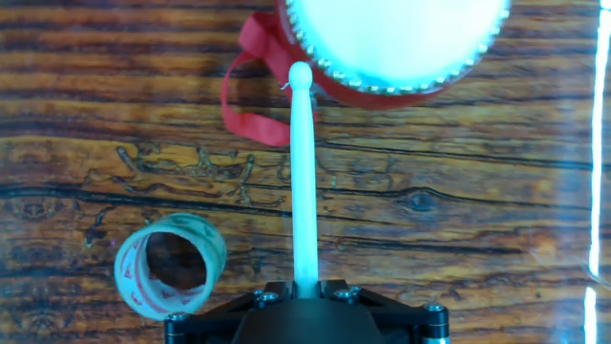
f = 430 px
Under 18 centimeters from the camera, point (108, 184)? Reply YES or NO.
NO
Who's closer to the camera, point (470, 23) or point (572, 315)? Answer in a sentence.
Looking at point (470, 23) and point (572, 315), what sits nearer the lens is point (470, 23).
What's the camera's distance to point (396, 225)? A rough figure will do. Answer in a sentence.
Relative to the camera, point (396, 225) sits at a depth of 44 centimeters.
how far away is point (388, 289) from the camera in this shot
A rough figure will do. Answer in a sentence.
The photo places point (388, 289) at a depth of 45 centimeters.
